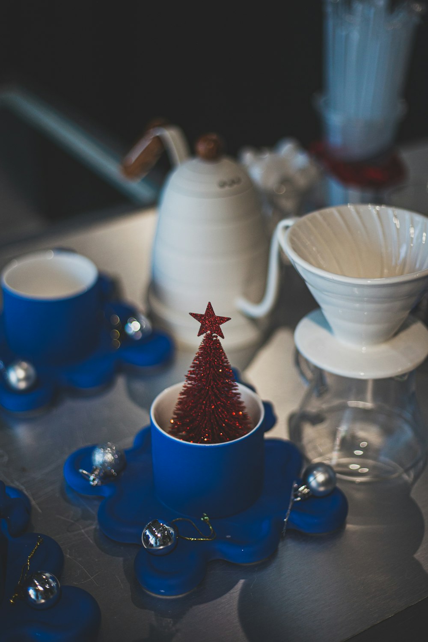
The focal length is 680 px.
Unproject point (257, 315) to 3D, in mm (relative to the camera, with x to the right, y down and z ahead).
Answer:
(40, -5, 626)

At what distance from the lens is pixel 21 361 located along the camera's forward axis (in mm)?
589

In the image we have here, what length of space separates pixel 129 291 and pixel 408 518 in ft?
1.29

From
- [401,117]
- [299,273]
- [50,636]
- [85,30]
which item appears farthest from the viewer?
[85,30]

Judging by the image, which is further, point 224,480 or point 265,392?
point 265,392

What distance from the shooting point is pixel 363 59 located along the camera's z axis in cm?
86

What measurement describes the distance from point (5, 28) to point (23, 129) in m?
0.98

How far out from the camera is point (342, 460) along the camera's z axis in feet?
1.78

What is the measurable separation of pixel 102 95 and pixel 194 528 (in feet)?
6.09

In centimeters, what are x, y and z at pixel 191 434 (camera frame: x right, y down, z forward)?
(-2, 8, 46)

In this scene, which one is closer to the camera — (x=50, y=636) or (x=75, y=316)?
(x=50, y=636)

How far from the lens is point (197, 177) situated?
604mm

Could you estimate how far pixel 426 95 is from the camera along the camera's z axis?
1.65 meters

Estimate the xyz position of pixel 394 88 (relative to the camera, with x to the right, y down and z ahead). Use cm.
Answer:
(23, -30, 88)

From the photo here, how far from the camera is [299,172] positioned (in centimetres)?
75

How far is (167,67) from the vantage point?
6.62 feet

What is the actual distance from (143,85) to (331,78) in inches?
49.9

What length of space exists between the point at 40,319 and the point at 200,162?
20 centimetres

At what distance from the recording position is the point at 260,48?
1.92 metres

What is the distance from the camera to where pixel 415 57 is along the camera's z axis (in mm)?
1610

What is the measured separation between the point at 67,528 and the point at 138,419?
0.42ft

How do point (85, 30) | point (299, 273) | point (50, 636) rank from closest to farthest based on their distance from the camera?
point (50, 636), point (299, 273), point (85, 30)

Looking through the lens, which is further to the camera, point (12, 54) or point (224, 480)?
point (12, 54)
